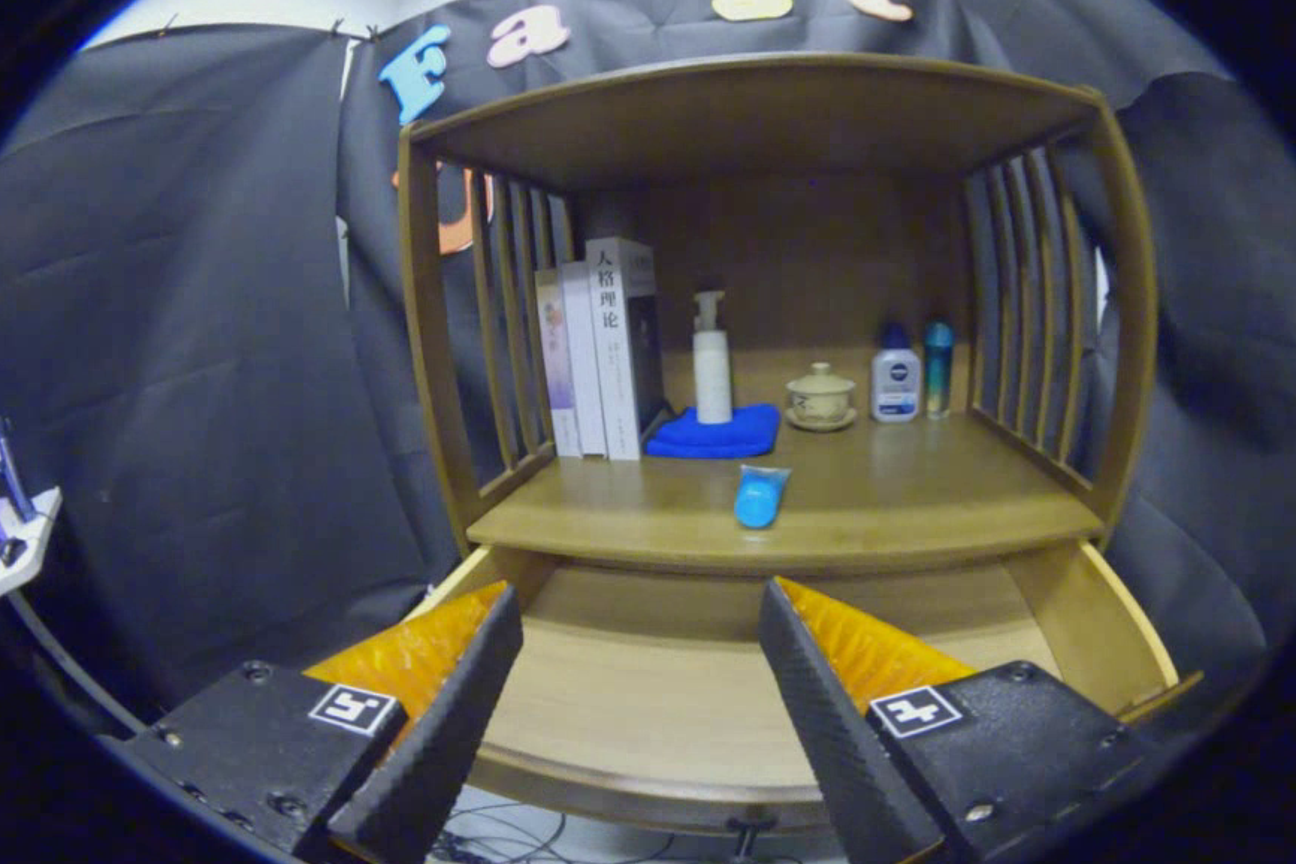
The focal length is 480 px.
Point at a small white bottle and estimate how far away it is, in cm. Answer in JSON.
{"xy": [894, 366], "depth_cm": 53.3}
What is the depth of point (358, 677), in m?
0.075
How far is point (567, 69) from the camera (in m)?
0.870
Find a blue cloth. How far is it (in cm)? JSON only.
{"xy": [740, 437], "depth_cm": 52.1}
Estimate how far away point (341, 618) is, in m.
0.909
